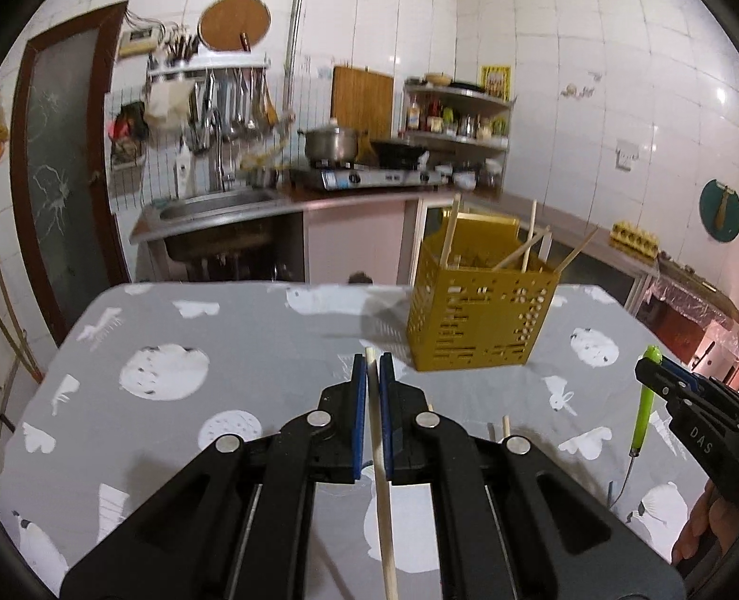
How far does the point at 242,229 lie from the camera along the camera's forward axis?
96.0 centimetres

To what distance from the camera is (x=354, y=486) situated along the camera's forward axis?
19.9 centimetres

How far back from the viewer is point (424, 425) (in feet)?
0.243

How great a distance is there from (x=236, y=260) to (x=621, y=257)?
1.644 meters

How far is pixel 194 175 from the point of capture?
1113mm

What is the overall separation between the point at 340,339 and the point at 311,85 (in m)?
1.510

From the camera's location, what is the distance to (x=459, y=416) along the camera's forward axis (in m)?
0.266

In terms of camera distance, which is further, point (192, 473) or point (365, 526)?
point (365, 526)

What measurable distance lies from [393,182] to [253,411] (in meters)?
1.204

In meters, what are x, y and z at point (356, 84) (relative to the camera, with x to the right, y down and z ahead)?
(-0.081, -1.243, 1.358)

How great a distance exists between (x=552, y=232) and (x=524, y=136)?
0.903m

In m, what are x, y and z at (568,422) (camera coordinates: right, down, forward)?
(0.219, 0.138, 0.247)

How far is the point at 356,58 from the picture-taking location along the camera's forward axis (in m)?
1.282

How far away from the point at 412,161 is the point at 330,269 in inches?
28.81

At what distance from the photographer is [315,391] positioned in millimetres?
283

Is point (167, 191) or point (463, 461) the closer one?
point (463, 461)

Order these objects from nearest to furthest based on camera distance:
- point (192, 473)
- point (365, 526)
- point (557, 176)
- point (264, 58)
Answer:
1. point (192, 473)
2. point (365, 526)
3. point (264, 58)
4. point (557, 176)

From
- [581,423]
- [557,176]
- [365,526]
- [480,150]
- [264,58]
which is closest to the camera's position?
[365,526]

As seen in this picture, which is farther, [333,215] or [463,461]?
[333,215]

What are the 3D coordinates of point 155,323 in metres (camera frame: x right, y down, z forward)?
(-0.302, 0.035, 0.331)

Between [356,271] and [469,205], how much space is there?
2.302ft

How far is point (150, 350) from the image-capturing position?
0.288 m

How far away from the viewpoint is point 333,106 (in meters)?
1.360
